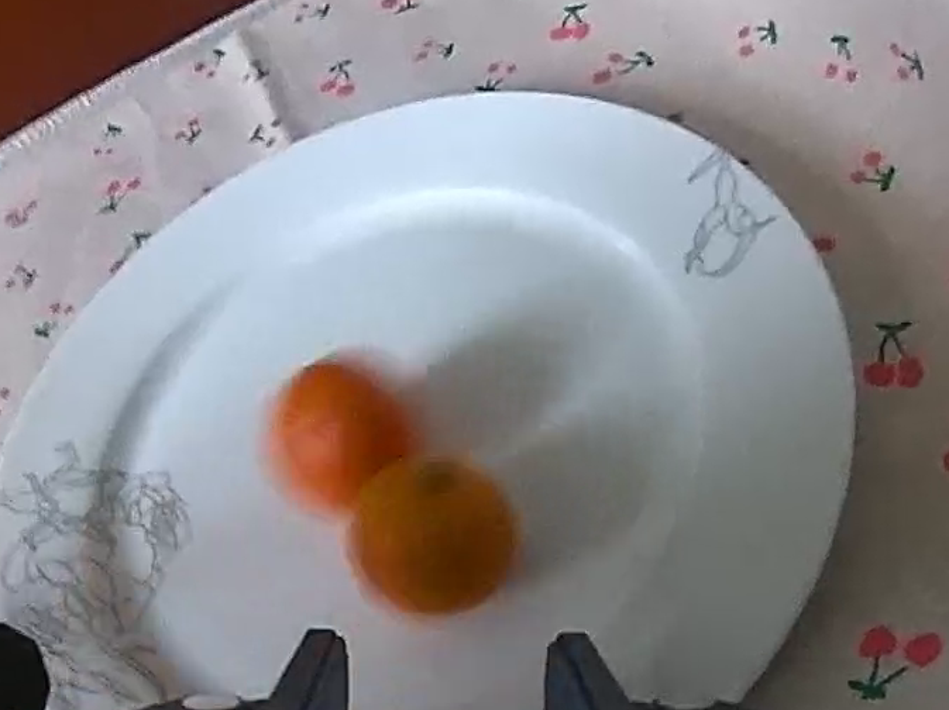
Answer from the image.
Q1. Teleop here, how wide is the orange at 430,534 so I can set the jaws?
A. 0.032m
B. 0.009m
C. 0.017m
A1. A. 0.032m

Q2. distance camera the orange at 430,534
A. 0.193m
B. 0.124m
A2. A. 0.193m

Q3. Find the distance between the white plate and the camera.
A. 0.388m
B. 0.233m
C. 1.082m
D. 0.648m
A3. B. 0.233m

